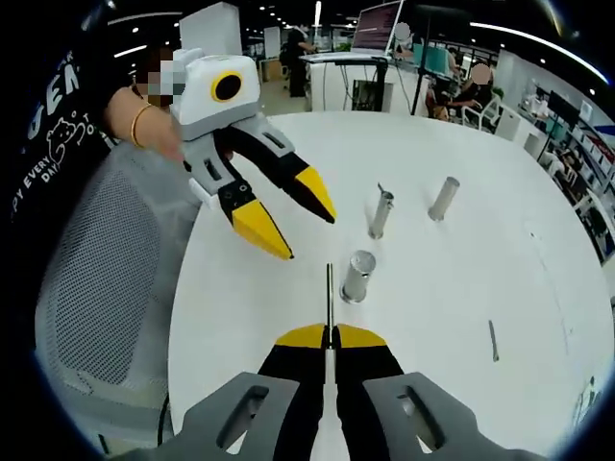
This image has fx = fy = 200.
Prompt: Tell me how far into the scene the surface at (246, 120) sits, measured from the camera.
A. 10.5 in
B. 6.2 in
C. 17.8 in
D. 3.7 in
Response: B

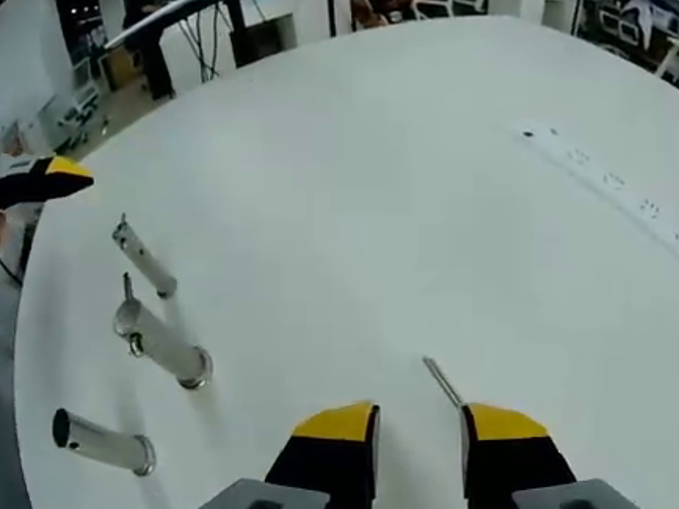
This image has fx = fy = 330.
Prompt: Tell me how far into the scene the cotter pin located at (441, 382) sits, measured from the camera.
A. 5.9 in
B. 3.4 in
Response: A

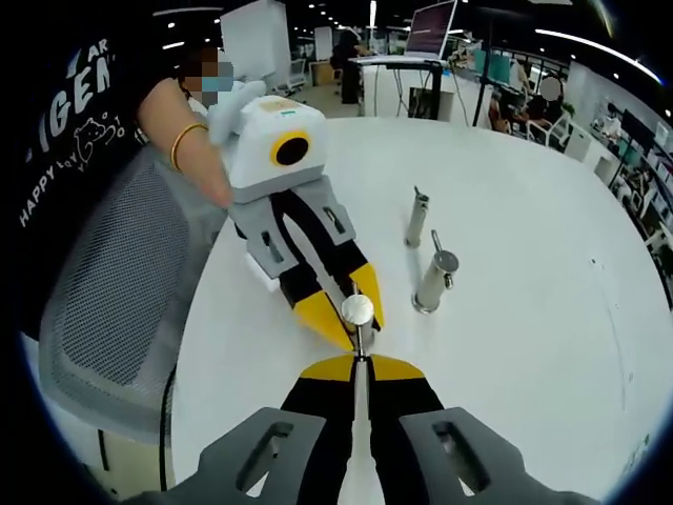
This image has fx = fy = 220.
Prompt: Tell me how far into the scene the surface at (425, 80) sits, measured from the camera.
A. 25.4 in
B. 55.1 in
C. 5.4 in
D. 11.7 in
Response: B

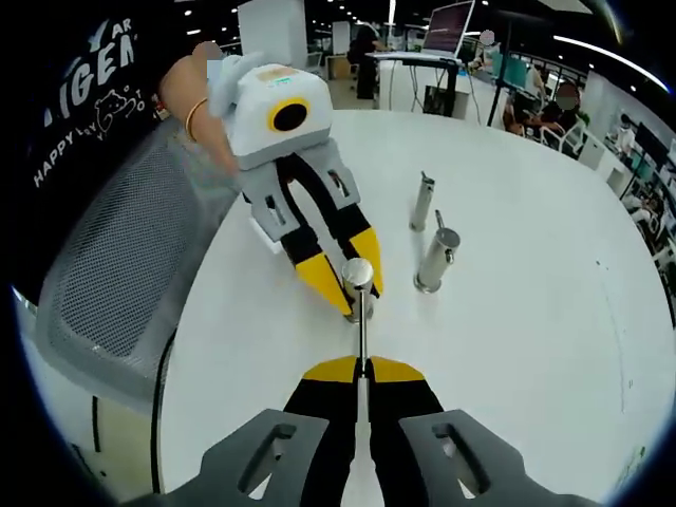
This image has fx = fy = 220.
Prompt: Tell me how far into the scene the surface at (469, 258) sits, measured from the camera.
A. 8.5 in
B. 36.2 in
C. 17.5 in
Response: A

